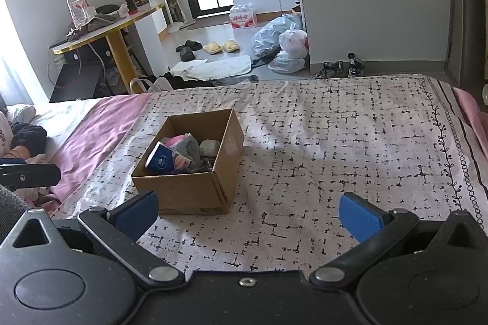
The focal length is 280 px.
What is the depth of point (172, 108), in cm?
83.8
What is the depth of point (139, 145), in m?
0.726
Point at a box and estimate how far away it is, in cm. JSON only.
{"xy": [206, 193], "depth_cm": 44.2}
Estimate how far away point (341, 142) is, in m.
0.575
